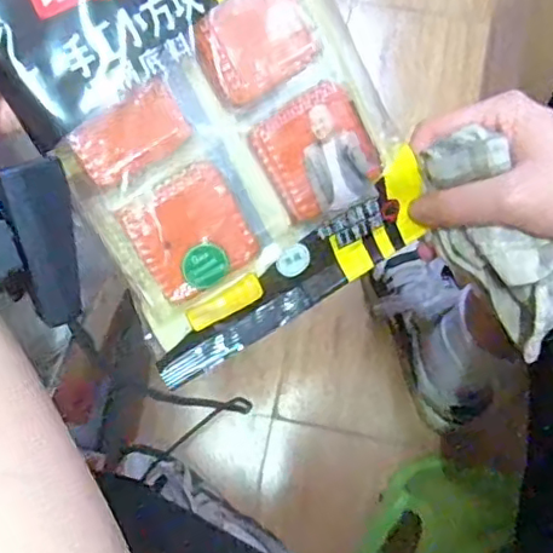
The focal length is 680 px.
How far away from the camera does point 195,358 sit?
0.366m

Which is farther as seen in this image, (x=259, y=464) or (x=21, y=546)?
(x=259, y=464)

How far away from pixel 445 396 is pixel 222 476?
0.296 m

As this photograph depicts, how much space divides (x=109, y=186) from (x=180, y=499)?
0.508 metres

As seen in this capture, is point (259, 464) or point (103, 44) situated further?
point (259, 464)

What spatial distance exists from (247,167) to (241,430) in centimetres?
57.0

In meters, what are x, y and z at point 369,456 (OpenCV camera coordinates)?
(0.119, 0.234, 0.874)

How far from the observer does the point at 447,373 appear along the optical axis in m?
0.794

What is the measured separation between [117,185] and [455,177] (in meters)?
0.173

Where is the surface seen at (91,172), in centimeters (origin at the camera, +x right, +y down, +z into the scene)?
(-9.0, -5.0, 32.4)

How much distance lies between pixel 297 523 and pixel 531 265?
0.597 meters

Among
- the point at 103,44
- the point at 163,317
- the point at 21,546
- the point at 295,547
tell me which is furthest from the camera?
the point at 295,547

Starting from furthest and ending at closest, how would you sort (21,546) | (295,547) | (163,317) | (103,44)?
(295,547) > (163,317) > (103,44) > (21,546)

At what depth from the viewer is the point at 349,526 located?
85.3 centimetres

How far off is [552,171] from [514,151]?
21 millimetres

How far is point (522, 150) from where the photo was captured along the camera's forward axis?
1.170ft

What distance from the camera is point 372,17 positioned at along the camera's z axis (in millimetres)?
988

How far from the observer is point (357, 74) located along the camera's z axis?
0.367 meters

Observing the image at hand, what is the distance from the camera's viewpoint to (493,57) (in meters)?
0.985

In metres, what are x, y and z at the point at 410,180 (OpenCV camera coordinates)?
(0.074, -0.052, 0.382)

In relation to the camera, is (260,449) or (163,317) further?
(260,449)

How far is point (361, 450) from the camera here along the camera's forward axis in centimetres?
87.7

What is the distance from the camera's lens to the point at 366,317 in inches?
34.93
